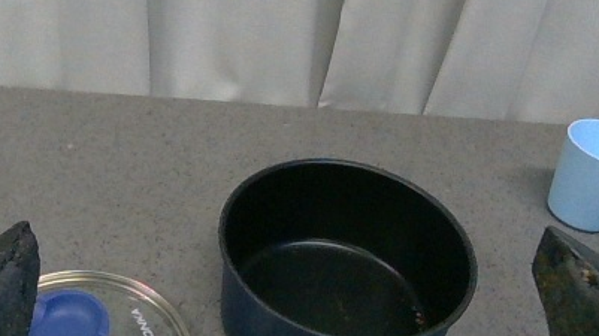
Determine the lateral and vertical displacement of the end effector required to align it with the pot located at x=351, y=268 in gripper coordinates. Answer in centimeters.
9.2 right; 26.9 down
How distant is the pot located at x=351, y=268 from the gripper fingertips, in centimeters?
40.4
